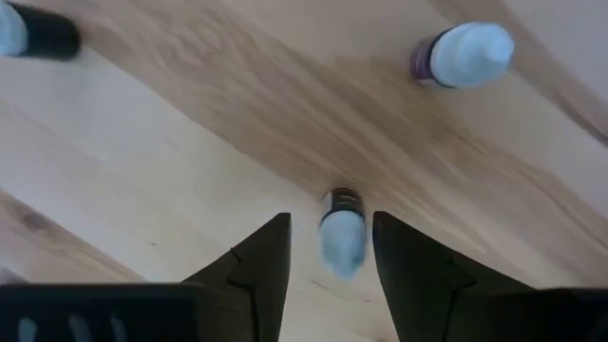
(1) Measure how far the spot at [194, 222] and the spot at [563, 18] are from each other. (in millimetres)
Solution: 172
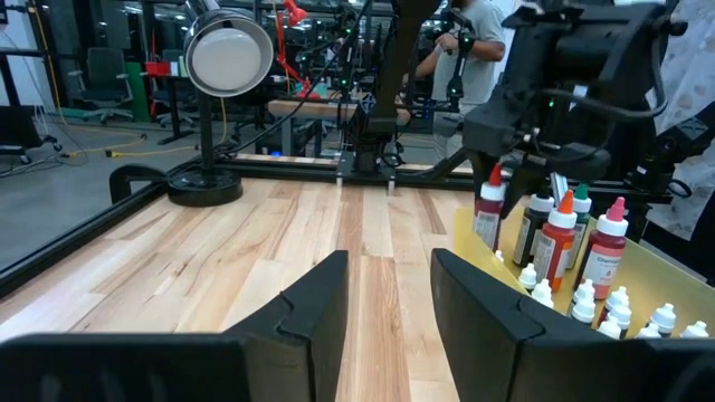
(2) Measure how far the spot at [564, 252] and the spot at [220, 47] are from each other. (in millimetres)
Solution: 518
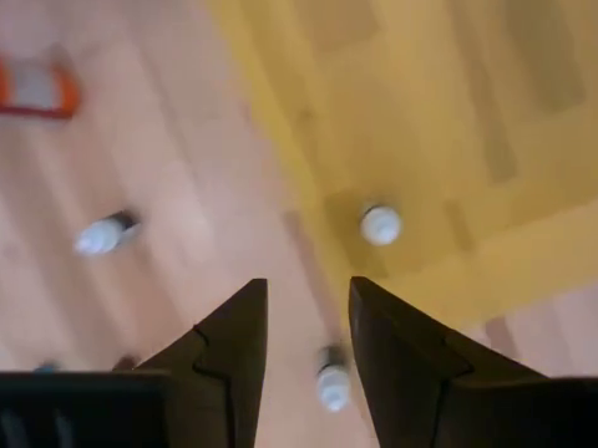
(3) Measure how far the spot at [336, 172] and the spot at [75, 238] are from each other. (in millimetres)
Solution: 174
